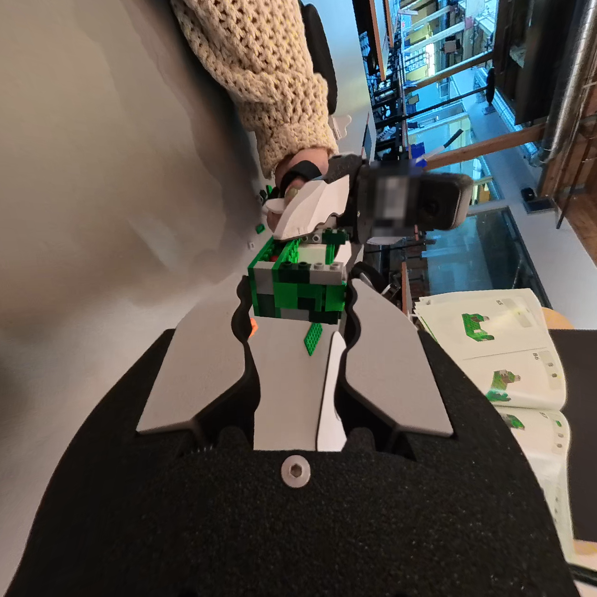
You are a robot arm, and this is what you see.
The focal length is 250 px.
The distance between the lens and the surface at (478, 10) is 493.2 cm.
The surface at (299, 231) lies at roughly 15.5 cm from the camera.
The Euclidean distance from the surface at (299, 231) to the surface at (318, 126) measures 17.2 cm.
In camera coordinates, the surface at (507, 402) has a depth of 36.6 cm.
